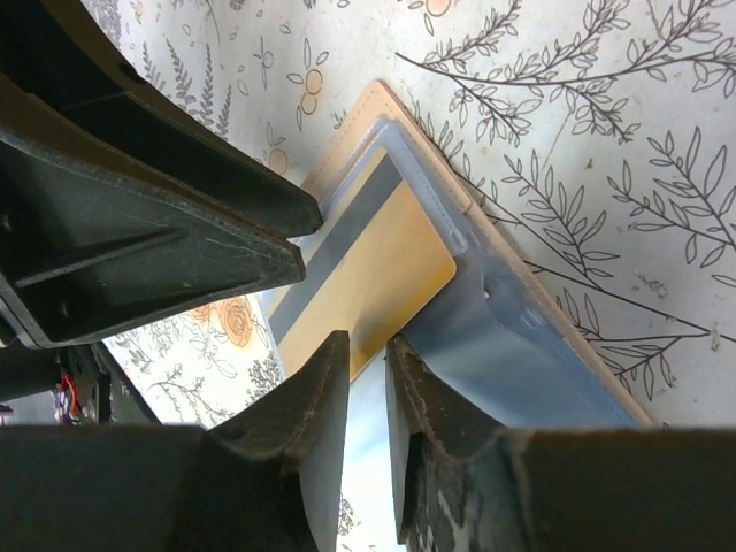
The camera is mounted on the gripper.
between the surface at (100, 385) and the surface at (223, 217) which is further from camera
the surface at (100, 385)
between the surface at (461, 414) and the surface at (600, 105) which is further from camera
the surface at (600, 105)
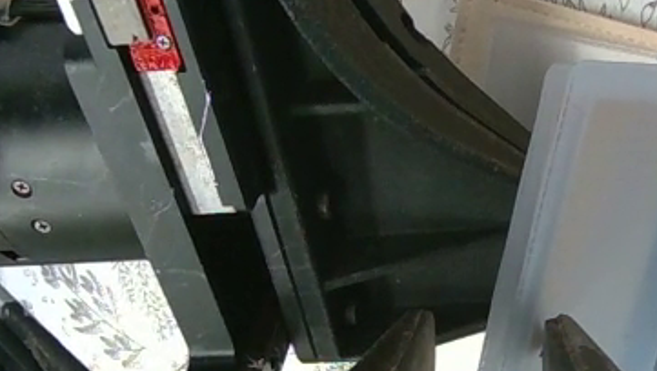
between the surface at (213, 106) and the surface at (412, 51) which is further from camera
the surface at (412, 51)
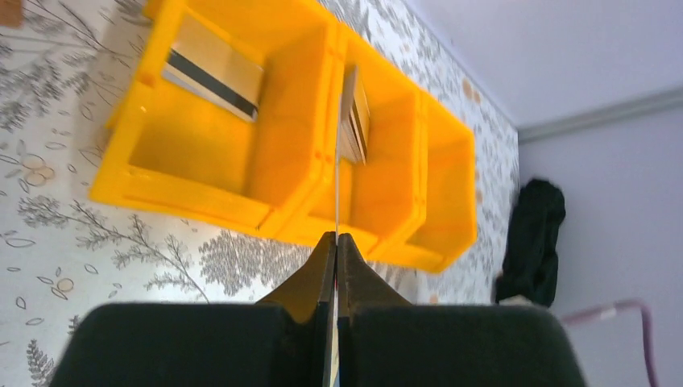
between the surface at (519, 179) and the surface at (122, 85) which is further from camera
the surface at (519, 179)
